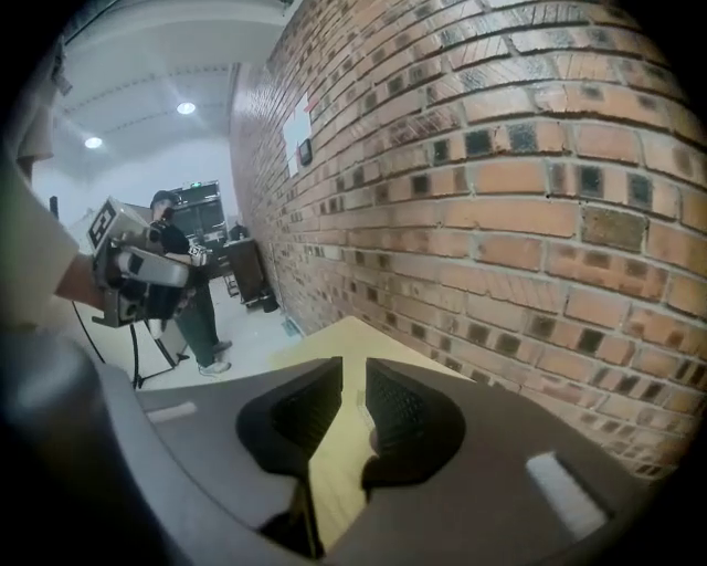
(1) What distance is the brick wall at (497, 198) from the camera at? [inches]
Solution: 8.0 inches
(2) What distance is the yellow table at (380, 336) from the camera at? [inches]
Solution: 21.4 inches
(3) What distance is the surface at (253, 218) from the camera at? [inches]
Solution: 84.2 inches
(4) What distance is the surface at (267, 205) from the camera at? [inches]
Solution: 50.0 inches
